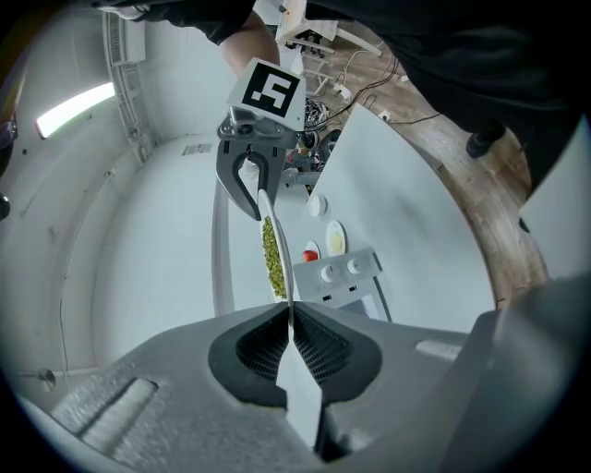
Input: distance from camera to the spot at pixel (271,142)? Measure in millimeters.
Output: Around 172mm.
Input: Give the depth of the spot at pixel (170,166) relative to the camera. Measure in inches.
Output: Around 67.5in.
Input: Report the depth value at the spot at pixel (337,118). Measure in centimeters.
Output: Around 131.9cm.
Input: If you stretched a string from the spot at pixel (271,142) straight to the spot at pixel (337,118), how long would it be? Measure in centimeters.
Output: Around 175.1cm.
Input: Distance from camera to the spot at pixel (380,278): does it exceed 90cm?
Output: No.
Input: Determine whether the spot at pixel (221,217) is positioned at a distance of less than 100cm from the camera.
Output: No.
